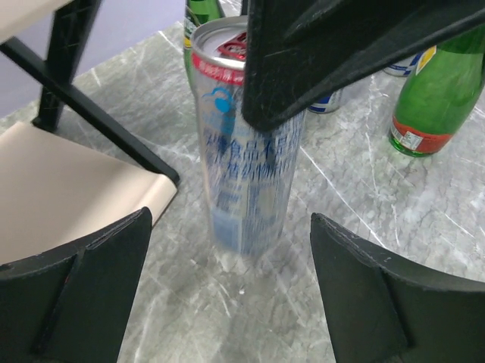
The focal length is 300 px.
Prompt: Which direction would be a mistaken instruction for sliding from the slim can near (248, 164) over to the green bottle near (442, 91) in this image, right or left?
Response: Left.

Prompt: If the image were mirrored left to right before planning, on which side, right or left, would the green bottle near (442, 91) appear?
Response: Left.

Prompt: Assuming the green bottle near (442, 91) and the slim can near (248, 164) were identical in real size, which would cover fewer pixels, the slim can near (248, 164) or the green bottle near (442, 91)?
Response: The green bottle.

